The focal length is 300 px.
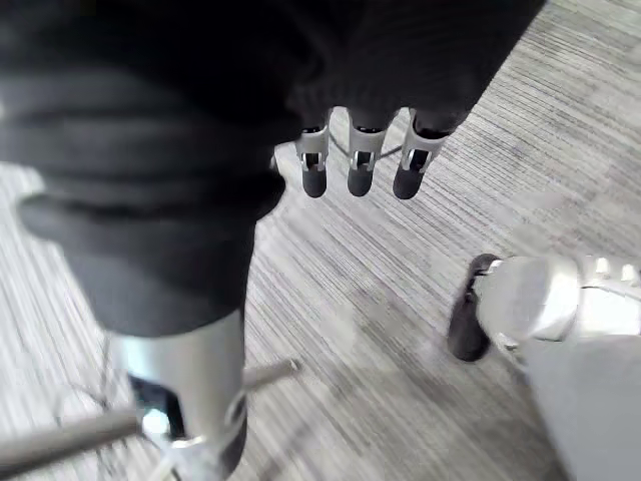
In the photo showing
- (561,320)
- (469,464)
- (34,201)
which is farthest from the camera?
(469,464)

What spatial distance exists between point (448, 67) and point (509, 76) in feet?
2.356

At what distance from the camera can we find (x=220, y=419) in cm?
9.4

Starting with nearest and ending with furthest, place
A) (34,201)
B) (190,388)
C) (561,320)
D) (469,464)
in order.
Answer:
(34,201), (190,388), (561,320), (469,464)

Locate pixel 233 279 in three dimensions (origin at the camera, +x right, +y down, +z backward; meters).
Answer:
(-0.018, 0.006, -0.072)

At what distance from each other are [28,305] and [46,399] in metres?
0.311

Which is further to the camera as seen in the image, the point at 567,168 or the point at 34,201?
the point at 567,168

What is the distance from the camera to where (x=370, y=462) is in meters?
0.564

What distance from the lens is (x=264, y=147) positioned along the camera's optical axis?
6.2cm

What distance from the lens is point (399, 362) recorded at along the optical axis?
573mm

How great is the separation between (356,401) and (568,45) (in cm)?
79.9

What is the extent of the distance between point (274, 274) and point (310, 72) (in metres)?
0.647

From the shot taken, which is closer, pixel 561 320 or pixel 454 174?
pixel 561 320

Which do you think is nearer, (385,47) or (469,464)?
(385,47)

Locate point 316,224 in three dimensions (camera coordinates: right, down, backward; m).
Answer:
(0.012, -0.062, -0.678)

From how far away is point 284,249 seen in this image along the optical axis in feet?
2.297

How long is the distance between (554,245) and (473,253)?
0.127 meters

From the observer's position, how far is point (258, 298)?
70.5 cm

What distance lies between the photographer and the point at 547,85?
0.577 m

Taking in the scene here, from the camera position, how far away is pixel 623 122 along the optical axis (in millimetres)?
521

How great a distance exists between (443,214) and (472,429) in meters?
0.382

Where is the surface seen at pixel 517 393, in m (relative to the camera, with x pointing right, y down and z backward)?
(0.341, 0.233, -0.504)

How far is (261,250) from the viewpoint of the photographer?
2.373ft
